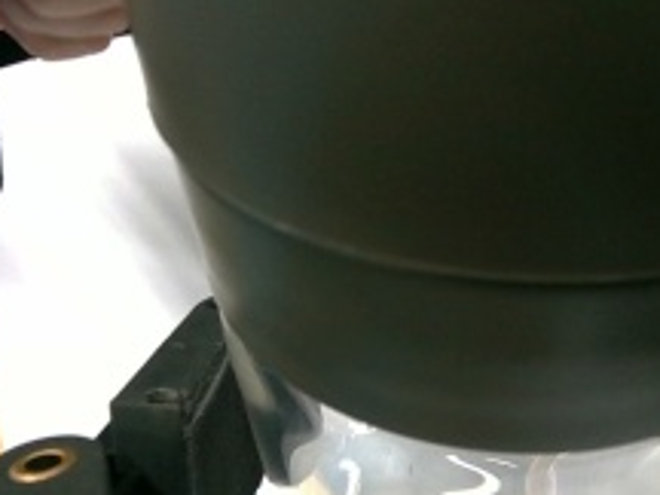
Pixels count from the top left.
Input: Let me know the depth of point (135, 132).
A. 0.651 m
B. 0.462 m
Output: B
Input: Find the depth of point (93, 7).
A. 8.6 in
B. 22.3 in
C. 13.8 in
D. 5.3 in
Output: A
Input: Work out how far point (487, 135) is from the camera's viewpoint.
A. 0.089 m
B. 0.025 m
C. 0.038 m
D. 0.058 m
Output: C
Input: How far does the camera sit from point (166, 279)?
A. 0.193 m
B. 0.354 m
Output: B
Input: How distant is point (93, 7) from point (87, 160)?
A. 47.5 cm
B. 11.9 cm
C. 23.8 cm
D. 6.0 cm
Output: C
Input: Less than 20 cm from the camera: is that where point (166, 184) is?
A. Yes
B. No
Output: B
